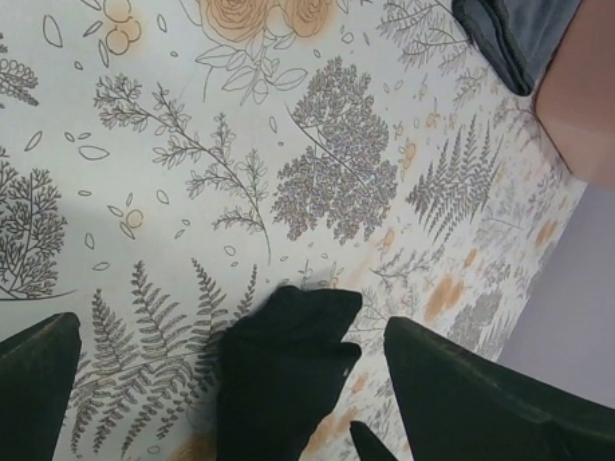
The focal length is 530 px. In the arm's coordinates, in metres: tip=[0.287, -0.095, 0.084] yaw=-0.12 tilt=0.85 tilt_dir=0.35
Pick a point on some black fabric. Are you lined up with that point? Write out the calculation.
Black fabric: at (287, 366)
Going straight down, the gripper lands at: (99, 246)
Error right in the image ≈ 0.077 m
Error up in the image ≈ -0.085 m
Image right, in the arm's axes = (cos(yaw), sin(yaw)) = (cos(-0.12), sin(-0.12)) = (0.993, -0.120)
Image up, in the arm's axes = (-sin(yaw), cos(yaw)) = (0.120, 0.993)
Move = error right × image right + error up × image up = 0.077 × (0.993, -0.120) + (-0.085) × (0.120, 0.993) = (0.066, -0.094) m
New position = tip + move = (0.287, -0.095) + (0.066, -0.094) = (0.353, -0.189) m
Length of the move = √(0.066² + (-0.094)²) = 0.115 m
Lined up (within 0.02 m)? 0.115 ≥ 0.02, so no
